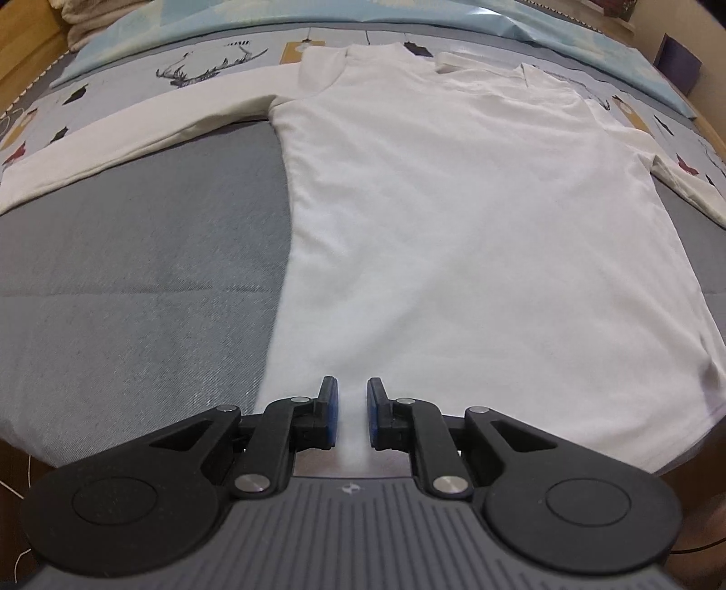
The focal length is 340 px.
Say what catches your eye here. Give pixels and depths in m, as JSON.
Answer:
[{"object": "grey quilted bed cover", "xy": [135, 253], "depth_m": 0.221}]

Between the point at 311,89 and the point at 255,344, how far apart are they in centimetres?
29.0

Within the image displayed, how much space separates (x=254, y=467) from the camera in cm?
6.5

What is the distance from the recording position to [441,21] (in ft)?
1.529

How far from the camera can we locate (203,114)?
29.9 cm

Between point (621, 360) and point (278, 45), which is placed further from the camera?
point (278, 45)

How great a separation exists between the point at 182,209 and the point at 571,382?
314mm

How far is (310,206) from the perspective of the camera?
0.237 m

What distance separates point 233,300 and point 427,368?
0.414 feet

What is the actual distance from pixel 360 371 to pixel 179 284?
137 mm

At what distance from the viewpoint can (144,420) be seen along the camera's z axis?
168mm

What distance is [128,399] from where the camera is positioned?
0.567ft

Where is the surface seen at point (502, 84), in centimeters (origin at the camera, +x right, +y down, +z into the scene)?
(20.7, -30.5, 36.6)

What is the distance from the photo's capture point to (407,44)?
409mm

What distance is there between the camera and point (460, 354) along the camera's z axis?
189 mm

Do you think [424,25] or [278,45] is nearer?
[278,45]

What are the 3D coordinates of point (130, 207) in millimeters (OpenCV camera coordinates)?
(-198, -85, 243)

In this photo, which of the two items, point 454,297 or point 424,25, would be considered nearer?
point 454,297
